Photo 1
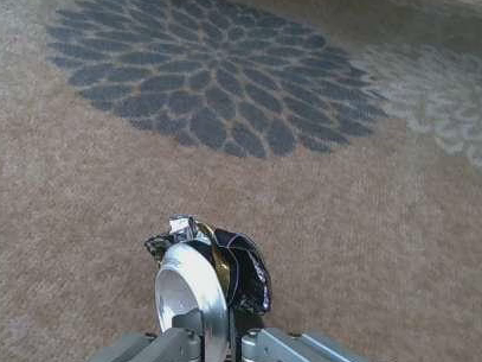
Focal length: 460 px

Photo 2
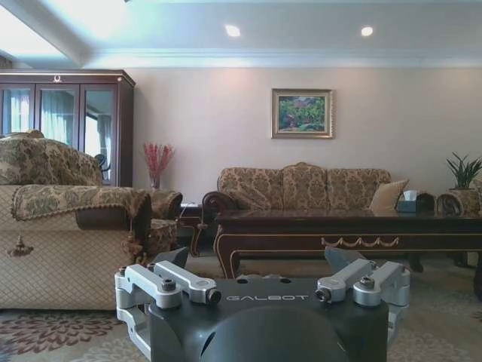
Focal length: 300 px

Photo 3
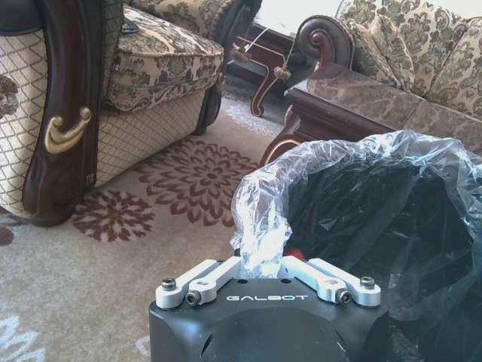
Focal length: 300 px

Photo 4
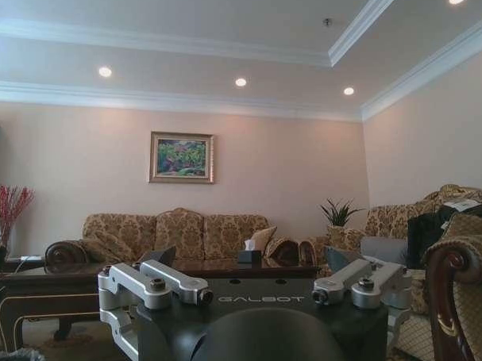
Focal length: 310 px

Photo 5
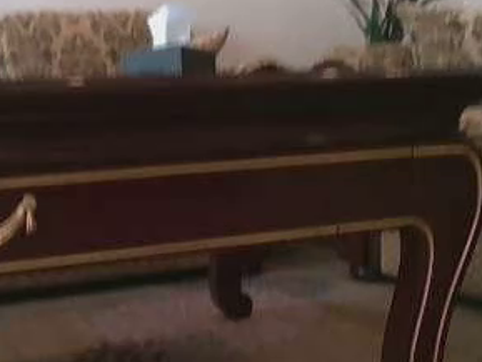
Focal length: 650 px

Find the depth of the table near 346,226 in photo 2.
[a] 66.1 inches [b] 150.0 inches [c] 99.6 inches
a
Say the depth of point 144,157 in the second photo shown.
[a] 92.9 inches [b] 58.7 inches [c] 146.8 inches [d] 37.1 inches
c
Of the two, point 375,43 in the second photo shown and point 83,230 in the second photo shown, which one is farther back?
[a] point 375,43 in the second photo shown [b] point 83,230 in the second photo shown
a
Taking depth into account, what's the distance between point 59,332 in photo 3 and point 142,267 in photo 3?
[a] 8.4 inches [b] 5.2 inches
a
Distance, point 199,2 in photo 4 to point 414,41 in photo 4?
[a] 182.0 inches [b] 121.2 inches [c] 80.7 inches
c
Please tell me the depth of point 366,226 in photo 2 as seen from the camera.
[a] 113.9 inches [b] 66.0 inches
b
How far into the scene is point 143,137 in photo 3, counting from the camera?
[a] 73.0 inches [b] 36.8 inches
b
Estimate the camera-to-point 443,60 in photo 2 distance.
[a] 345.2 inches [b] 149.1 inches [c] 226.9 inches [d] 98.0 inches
b
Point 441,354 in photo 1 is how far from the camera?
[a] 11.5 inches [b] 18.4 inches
a
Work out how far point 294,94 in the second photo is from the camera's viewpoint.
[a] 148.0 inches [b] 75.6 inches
a
